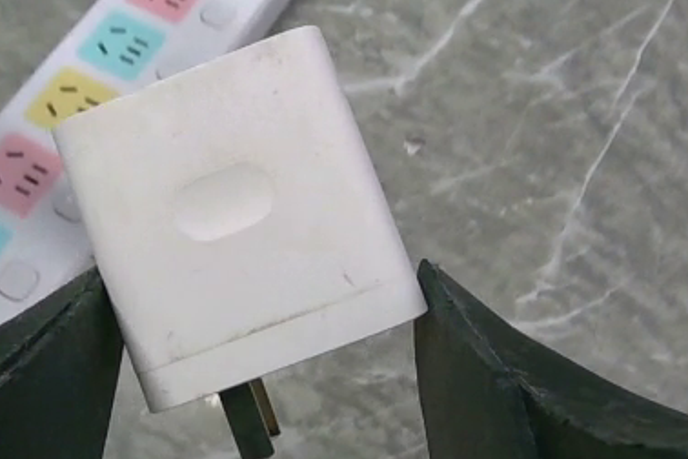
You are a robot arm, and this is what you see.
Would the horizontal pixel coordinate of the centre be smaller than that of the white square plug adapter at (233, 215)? No
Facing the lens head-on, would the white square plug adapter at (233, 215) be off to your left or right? Right
